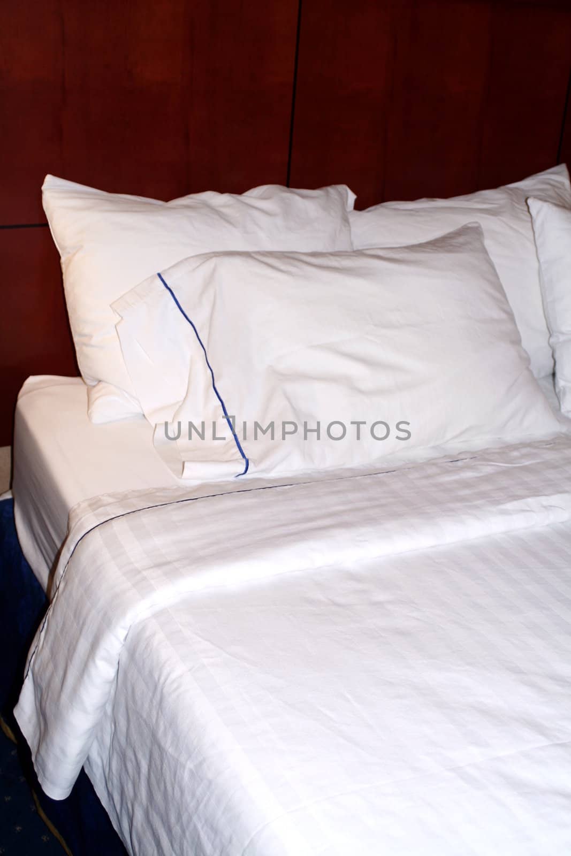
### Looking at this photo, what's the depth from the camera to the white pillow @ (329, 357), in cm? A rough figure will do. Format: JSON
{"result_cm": 209}

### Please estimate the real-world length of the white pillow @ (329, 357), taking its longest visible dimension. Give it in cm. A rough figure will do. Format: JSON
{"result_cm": 66}

